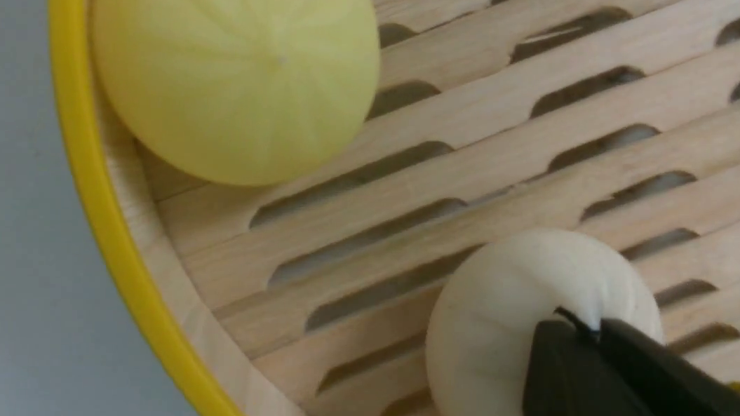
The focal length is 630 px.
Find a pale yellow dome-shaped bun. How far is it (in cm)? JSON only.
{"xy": [543, 271], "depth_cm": 12.5}
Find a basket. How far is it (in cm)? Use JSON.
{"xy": [574, 113], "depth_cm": 15.5}
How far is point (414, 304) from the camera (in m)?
0.155
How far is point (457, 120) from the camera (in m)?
0.152
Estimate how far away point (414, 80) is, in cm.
15.1
